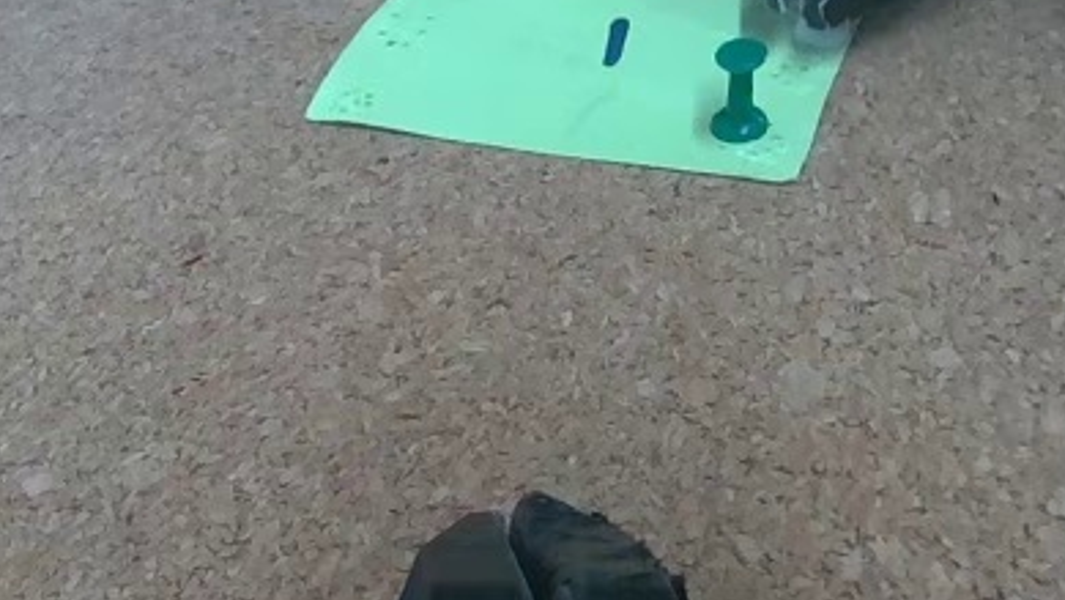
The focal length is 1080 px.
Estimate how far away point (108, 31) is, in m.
0.194
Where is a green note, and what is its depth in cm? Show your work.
Location: (485, 50)
Edges: (363, 29), (824, 95)
Span in pixels = √((824 - 363)² + (95 - 29)²) = 466 px
Actual span ≈ 7.6 cm
Depth = focal length · actual span / span in pixels = 1080 · 7.6 / 466 = 17.6 cm
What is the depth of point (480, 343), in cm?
13.0
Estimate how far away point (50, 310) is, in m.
0.144
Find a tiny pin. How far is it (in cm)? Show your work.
Location: (740, 124)
Edges: (739, 39), (739, 141)
Span in pixels = 141 - 39 = 102 px
Actual span ≈ 1.3 cm
Depth = focal length · actual span / span in pixels = 1080 · 1.3 / 102 = 13.8 cm
